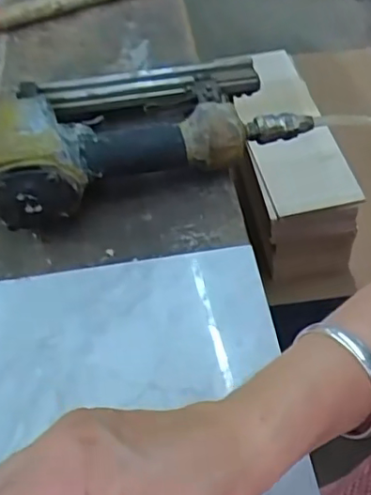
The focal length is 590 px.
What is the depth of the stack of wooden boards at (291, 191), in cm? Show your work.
Opposite edges: (262, 52), (332, 296)
Actual size ≈ 32.7 cm
Apparent size = sqrt((332 - 262)^2 + (296 - 52)^2) = 254 px
Depth = focal length * actual size / apparent size = 590 * 32.7 / 254 = 76.0 cm
